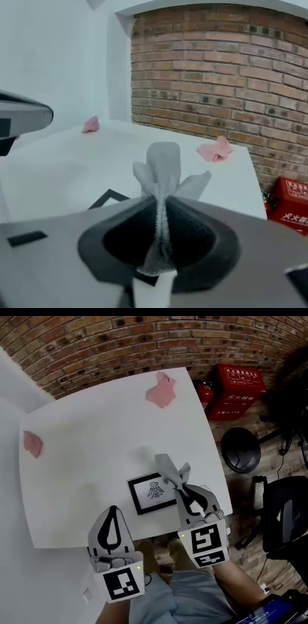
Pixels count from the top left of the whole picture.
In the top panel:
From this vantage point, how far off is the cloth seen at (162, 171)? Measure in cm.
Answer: roughly 12.8 centimeters
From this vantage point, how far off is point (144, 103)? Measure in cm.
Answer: roughly 80.8 centimeters
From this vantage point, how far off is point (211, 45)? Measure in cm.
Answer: roughly 47.3 centimeters
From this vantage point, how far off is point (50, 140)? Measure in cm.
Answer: roughly 46.5 centimeters
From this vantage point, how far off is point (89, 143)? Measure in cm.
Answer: roughly 45.8 centimeters
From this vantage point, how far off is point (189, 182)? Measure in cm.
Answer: roughly 12.2 centimeters
